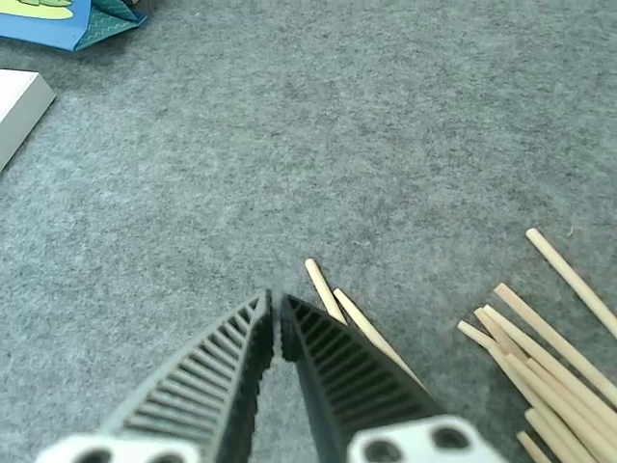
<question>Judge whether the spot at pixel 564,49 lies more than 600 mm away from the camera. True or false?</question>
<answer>false</answer>
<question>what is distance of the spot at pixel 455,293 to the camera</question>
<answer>about 213 mm</answer>
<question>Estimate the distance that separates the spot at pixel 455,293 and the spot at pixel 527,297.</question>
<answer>about 33 mm</answer>
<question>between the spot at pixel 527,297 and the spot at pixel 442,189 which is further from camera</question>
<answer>the spot at pixel 442,189</answer>
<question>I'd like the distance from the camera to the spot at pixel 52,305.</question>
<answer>about 238 mm</answer>
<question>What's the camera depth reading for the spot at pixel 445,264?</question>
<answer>about 221 mm</answer>
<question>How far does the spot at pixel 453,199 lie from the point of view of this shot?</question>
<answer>about 241 mm</answer>
